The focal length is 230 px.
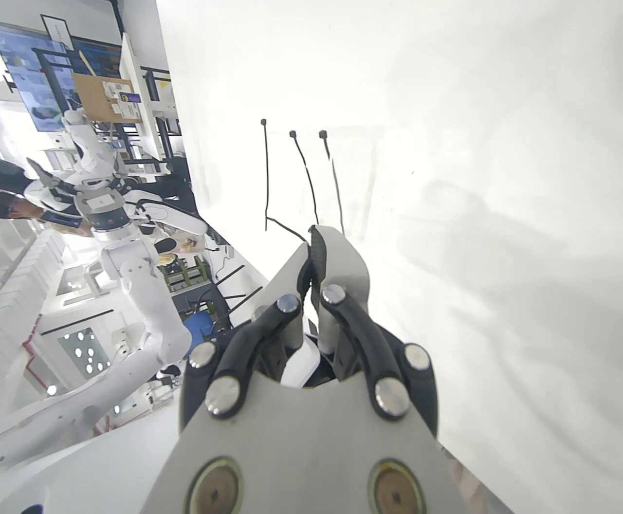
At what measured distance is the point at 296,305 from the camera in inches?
3.27

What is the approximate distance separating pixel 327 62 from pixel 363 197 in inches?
4.41

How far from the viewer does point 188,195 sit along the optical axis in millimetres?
2437

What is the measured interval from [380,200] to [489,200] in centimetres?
7.0

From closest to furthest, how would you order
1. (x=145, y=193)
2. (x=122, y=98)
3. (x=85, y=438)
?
(x=85, y=438) → (x=122, y=98) → (x=145, y=193)

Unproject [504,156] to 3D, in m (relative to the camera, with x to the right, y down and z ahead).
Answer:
(0.096, -0.046, 0.112)

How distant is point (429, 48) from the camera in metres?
0.12

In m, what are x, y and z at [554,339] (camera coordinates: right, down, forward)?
(0.125, 0.048, 0.115)

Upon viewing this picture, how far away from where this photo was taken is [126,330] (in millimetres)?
4568

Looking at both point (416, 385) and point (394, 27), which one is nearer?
point (416, 385)

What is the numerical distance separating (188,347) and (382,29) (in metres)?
0.85

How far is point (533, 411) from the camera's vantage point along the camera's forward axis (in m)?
0.13

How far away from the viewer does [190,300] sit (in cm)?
271.8

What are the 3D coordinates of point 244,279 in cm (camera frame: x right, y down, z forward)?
(-97.8, 44.2, 304.9)

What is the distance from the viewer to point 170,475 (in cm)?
4.5

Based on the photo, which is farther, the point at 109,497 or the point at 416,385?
the point at 109,497

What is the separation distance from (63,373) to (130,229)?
239.06 inches

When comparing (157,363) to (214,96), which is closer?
(214,96)

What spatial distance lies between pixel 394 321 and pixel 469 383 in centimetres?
6.4

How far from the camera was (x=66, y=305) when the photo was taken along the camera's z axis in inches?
158.97

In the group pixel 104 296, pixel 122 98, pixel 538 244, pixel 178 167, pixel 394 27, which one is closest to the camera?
pixel 538 244

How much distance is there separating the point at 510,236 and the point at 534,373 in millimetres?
81

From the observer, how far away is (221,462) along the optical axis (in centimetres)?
4.7
